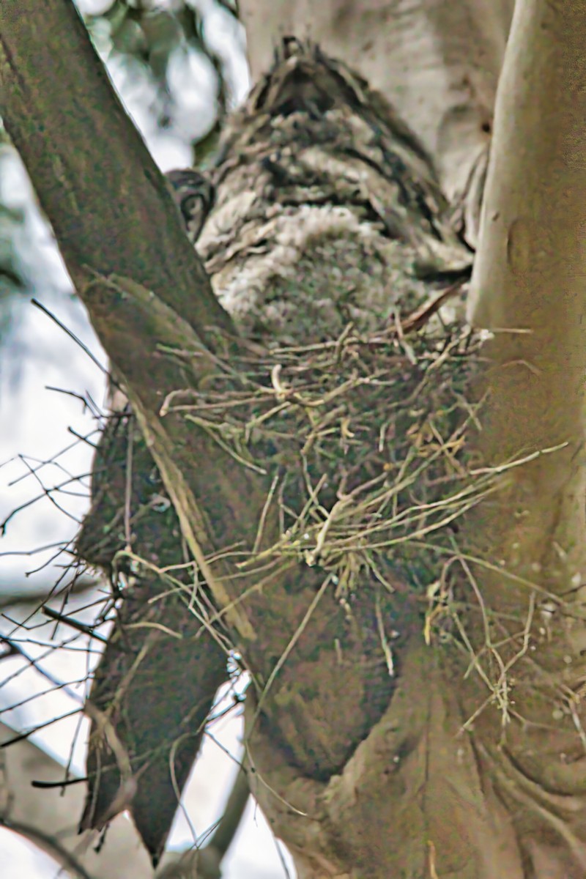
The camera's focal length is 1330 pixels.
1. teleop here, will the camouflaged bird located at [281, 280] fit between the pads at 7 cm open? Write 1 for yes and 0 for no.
0
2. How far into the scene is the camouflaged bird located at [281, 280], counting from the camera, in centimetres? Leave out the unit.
75.6
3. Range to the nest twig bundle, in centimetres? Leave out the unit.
67.2
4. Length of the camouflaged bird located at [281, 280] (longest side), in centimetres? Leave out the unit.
45.2
